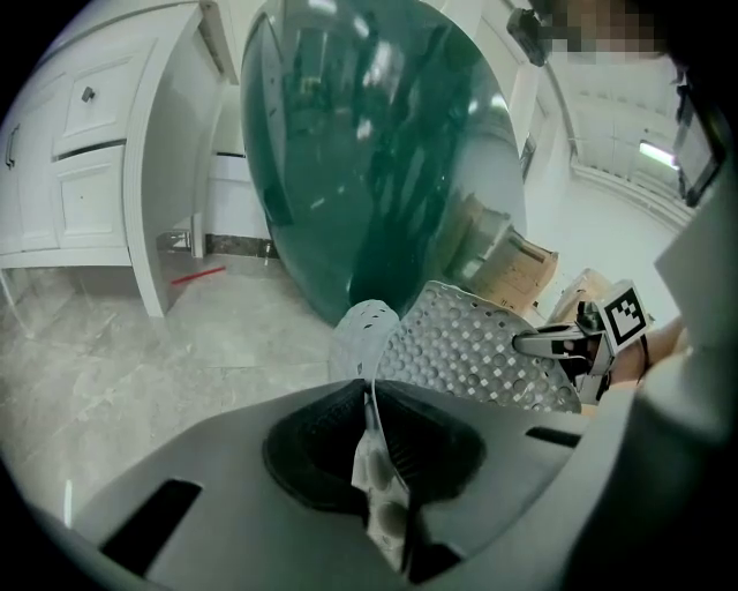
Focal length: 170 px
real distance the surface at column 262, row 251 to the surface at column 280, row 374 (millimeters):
649
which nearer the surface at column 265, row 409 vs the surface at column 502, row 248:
surface at column 265, row 409
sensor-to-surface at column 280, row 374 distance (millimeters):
334
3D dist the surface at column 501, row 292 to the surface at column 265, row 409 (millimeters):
1214
